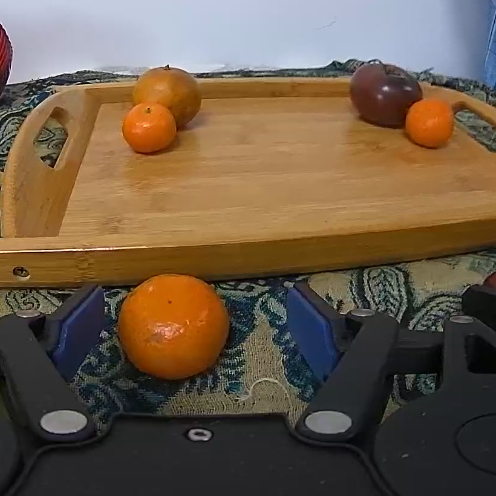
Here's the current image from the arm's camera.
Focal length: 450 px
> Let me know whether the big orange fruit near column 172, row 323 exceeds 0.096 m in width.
no
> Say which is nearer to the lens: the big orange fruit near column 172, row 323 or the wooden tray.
The big orange fruit sits closer.
